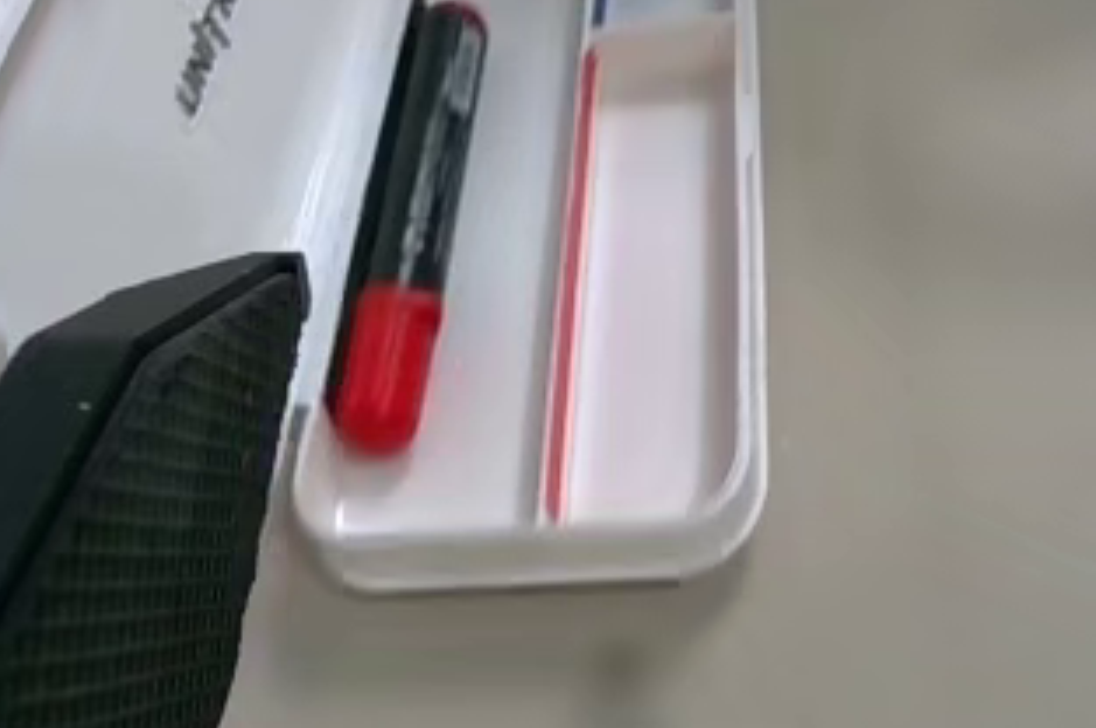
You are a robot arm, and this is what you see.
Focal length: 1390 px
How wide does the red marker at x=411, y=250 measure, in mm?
16mm
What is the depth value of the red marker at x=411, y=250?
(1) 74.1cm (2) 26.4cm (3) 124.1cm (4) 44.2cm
2
